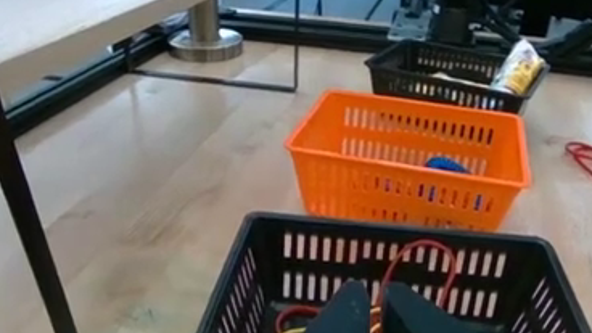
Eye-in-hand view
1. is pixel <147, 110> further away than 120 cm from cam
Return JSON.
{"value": false}
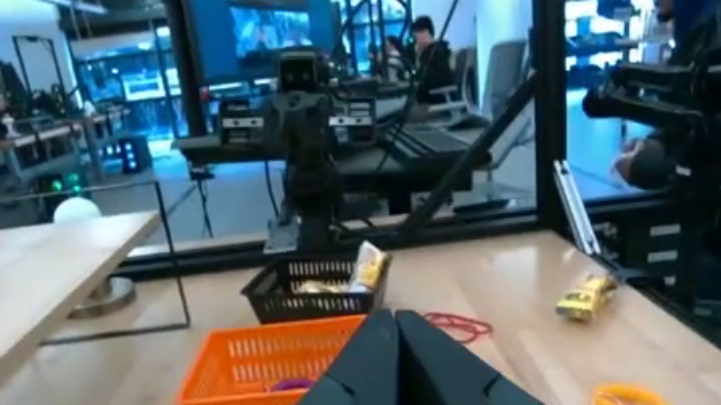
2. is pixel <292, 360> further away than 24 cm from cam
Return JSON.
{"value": true}
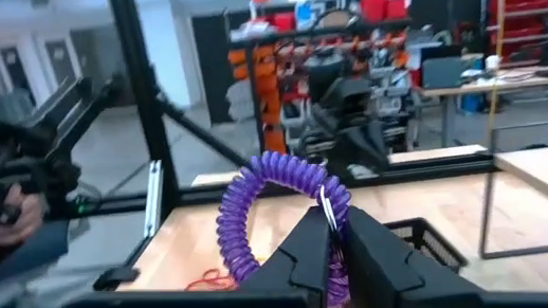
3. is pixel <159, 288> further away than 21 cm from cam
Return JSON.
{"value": true}
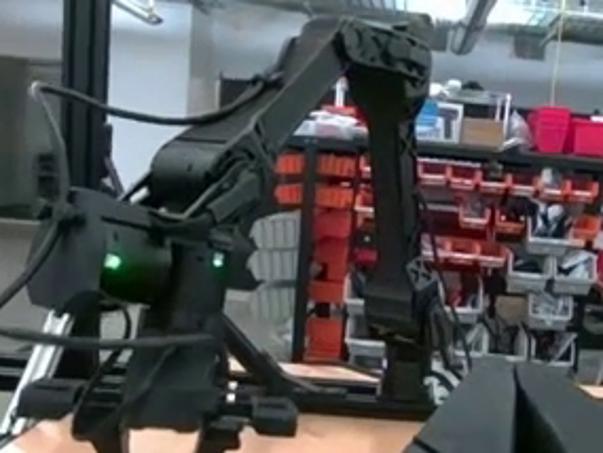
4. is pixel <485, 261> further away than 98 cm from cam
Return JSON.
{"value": true}
